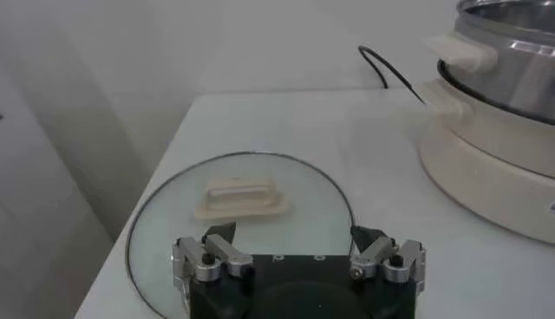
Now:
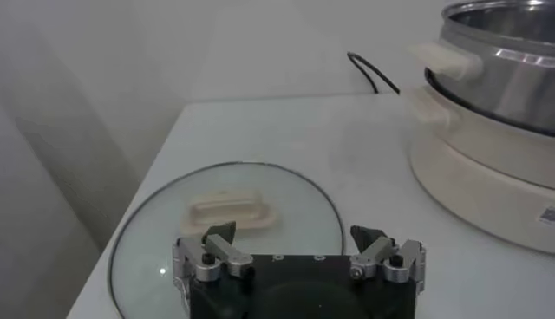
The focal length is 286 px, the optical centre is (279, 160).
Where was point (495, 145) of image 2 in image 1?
[507, 137]
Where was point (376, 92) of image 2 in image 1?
[386, 87]
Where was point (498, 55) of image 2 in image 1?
[513, 47]
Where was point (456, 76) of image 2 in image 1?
[470, 68]
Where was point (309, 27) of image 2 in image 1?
[321, 20]
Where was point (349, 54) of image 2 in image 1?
[360, 47]
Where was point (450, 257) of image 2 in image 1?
[459, 248]
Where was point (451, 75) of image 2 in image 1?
[465, 67]
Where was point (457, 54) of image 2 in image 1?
[471, 46]
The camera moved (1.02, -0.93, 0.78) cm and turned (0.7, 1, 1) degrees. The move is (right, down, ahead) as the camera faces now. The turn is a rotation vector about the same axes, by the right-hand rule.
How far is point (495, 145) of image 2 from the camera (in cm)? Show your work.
In image 1: (507, 137)
Lens distortion: small
With the camera's turn undone = (507, 137) rotated by (-0.7, -1, -1) degrees = (498, 137)
Parallax in y = 137 - 145 = -8 px, too small to triangulate
Estimated depth: about 29.7 cm
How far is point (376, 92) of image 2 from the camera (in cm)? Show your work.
In image 1: (386, 87)
Lens distortion: small
With the camera's turn undone = (386, 87) rotated by (-0.7, -1, -1) degrees = (379, 89)
Parallax in x = 379 - 376 = 3 px, too small to triangulate
Estimated depth: about 68.5 cm
